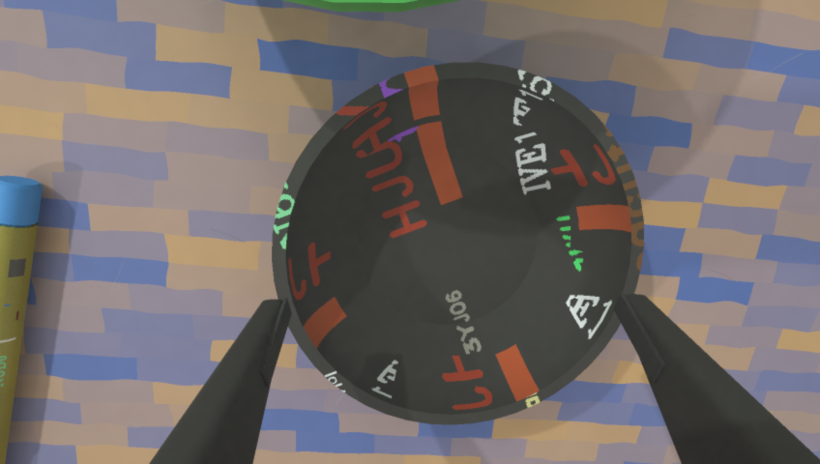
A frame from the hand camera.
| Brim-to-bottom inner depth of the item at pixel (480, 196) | 2.8 cm |
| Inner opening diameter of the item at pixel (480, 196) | 11.0 cm |
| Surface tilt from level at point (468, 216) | 0 deg |
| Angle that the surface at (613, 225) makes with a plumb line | 22 deg |
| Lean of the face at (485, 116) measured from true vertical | 43 deg |
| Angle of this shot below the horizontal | 76 deg |
